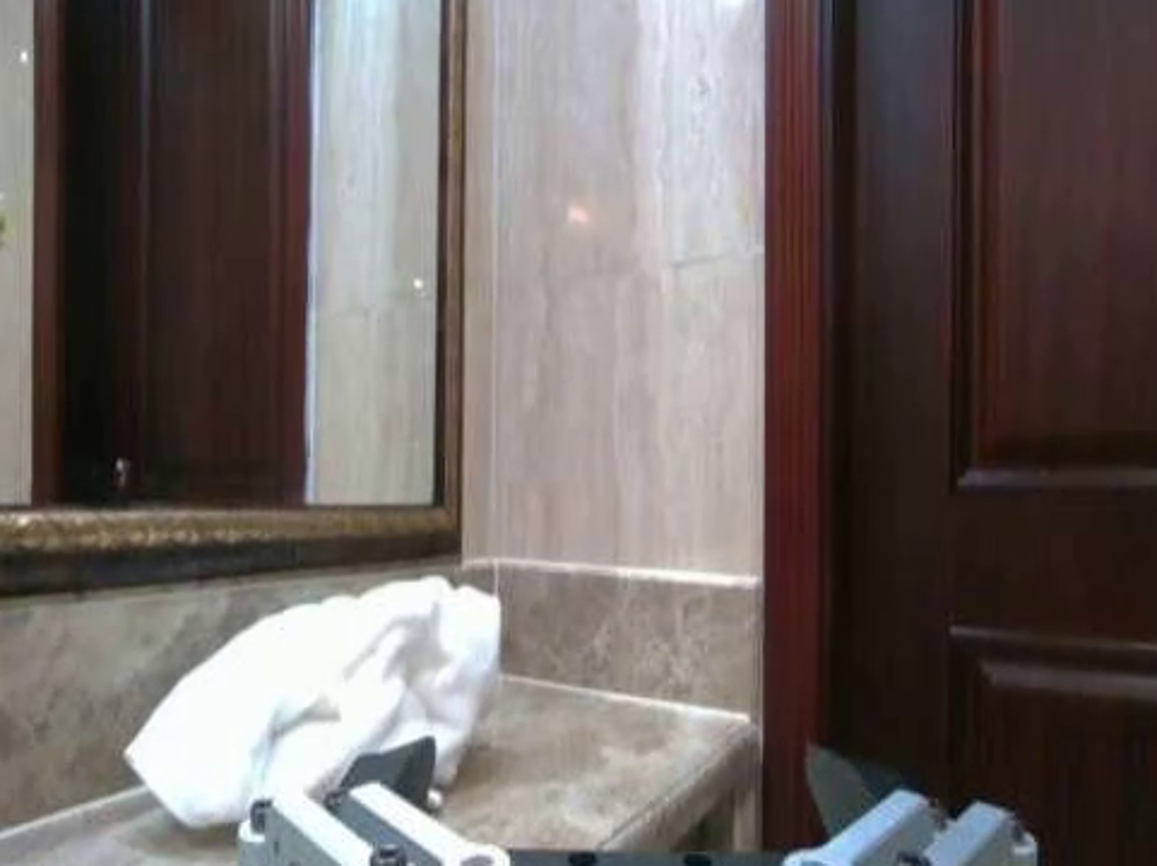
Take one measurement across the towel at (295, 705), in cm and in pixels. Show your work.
Real size ≈ 26.9 cm
Edges: (141, 731), (497, 672)
Size in pixels = √((497 − 141)² + (731 − 672)²) = 361 px
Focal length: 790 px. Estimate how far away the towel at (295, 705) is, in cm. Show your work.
Distance = focal length × real size ÷ size in pixels = 790 × 26.9 ÷ 361 = 58.9 cm
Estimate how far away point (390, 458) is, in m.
1.158
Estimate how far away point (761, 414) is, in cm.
91.2
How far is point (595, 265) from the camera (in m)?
1.017
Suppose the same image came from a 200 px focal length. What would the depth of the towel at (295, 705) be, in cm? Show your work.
Distance = focal length × real size ÷ size in pixels = 200 × 26.9 ÷ 361 = 14.9 cm
